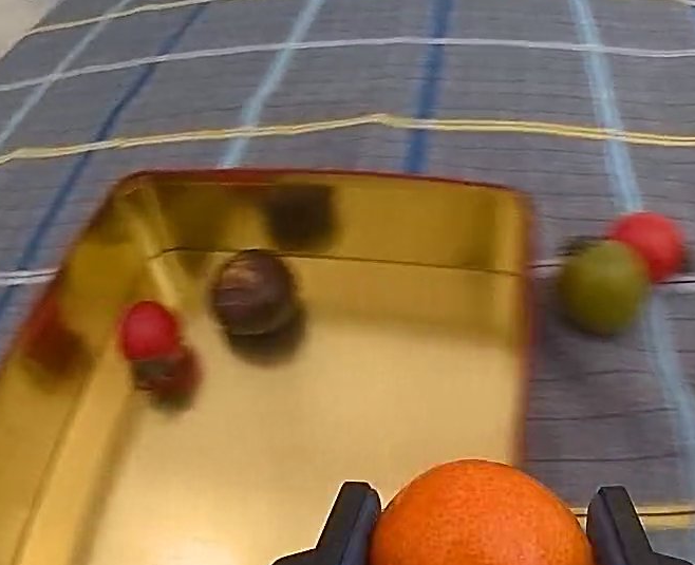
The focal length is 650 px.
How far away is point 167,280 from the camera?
0.29m

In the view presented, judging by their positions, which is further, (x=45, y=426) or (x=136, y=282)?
(x=136, y=282)

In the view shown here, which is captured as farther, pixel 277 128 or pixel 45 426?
pixel 277 128

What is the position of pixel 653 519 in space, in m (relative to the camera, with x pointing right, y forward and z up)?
(0.099, 0.187, -0.079)

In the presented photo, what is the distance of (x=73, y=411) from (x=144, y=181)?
99 mm

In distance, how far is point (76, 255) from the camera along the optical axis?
9.58 inches

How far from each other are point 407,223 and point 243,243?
76 mm

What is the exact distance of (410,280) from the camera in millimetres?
272

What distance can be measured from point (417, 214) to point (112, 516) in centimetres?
16.4

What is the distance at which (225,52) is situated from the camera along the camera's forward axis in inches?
17.56

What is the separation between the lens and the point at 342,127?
13.92 inches

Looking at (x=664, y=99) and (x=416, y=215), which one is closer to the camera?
(x=416, y=215)

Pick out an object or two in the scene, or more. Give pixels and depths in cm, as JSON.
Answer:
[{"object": "green fruit", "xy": [603, 284], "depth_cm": 22.0}, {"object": "dark brown fruit", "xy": [255, 295], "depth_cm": 24.9}, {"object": "small red fruit", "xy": [149, 332], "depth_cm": 24.1}]

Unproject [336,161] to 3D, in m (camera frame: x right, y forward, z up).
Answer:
(-0.007, 0.334, 0.063)

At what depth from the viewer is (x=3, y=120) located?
0.44m

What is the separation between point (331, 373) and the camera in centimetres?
24.7

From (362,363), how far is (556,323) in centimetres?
7.8

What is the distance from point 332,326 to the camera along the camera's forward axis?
26.2cm
